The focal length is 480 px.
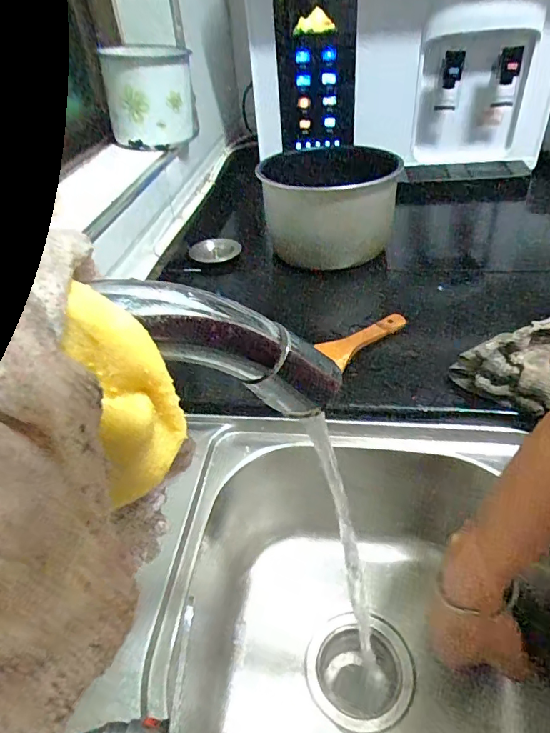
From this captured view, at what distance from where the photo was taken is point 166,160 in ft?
2.452

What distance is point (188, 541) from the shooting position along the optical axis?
417 mm

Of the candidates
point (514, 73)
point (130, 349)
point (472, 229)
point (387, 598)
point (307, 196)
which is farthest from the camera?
point (472, 229)

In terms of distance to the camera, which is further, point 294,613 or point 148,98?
point 148,98

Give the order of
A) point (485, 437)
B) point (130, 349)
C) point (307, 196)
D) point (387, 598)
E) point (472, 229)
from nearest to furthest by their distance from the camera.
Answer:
1. point (130, 349)
2. point (485, 437)
3. point (387, 598)
4. point (307, 196)
5. point (472, 229)

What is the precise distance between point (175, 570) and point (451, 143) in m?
0.981

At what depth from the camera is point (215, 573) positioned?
1.764 feet

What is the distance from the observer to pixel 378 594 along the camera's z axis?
0.540 metres

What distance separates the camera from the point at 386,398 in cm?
50.7

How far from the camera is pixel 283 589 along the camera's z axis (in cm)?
55.0

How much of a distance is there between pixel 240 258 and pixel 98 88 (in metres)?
0.308

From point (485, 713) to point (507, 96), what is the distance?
95.7cm

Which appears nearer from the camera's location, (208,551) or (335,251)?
(208,551)

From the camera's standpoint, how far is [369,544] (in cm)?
56.3

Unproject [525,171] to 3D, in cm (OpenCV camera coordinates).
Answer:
(50.5, -39.3, 96.3)

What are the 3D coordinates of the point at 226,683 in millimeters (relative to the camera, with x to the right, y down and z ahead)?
(-50, 323, 486)

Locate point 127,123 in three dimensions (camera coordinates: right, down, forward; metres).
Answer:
(-0.220, -0.362, 0.713)

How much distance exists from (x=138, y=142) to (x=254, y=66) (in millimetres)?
337

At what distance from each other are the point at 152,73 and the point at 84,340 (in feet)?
2.286

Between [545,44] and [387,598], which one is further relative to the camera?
[545,44]

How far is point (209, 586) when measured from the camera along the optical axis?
527 millimetres

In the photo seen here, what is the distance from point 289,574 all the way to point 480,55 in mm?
954

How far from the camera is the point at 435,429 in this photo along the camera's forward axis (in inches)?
19.50
